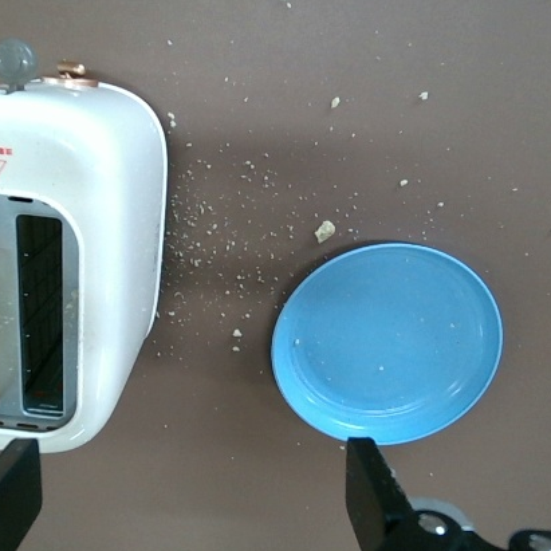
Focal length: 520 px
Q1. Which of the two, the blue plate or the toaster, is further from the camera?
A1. The blue plate

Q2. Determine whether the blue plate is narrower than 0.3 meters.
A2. Yep

